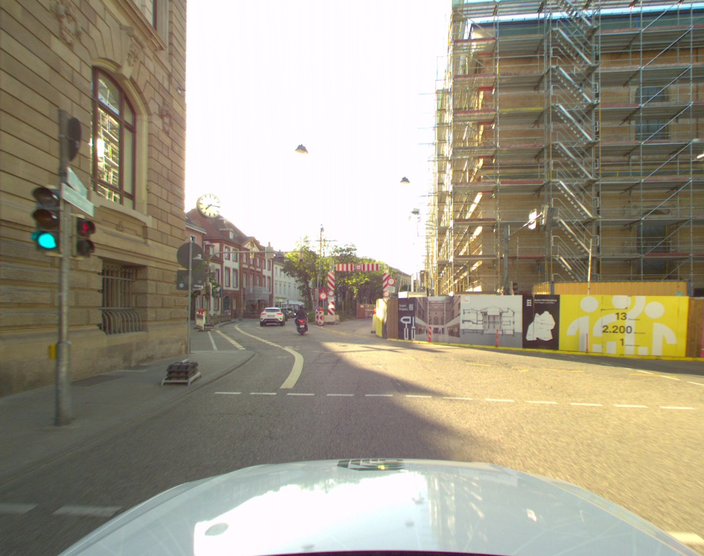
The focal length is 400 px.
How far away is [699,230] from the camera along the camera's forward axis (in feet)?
74.1

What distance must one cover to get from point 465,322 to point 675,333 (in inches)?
270

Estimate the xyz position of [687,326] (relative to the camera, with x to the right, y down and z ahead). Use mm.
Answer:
(10825, 1576, 12582)

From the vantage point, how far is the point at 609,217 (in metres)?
21.5

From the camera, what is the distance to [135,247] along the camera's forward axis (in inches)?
427

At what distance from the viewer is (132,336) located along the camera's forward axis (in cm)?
1060

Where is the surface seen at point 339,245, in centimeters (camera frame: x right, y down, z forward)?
(-162, -418, 5547)

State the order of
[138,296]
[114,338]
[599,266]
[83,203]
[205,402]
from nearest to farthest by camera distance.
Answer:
[83,203] → [205,402] → [114,338] → [138,296] → [599,266]

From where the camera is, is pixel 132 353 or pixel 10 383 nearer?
pixel 10 383

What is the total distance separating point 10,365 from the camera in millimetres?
6892

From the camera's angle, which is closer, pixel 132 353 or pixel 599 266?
pixel 132 353

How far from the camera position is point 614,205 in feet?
76.4

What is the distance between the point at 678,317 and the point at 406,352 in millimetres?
8862

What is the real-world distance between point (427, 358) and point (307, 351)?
480cm

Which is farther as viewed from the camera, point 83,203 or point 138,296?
point 138,296

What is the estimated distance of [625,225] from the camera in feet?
75.8

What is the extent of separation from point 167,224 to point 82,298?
15.4ft

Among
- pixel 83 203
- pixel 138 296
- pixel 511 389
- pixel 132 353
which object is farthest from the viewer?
pixel 138 296

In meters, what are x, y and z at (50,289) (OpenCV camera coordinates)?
(-5.86, 0.25, 8.05)

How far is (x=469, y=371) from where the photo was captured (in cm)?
960

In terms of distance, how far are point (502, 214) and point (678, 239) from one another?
9969mm

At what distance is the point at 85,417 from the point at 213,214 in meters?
10.1

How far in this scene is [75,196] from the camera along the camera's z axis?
5.76m
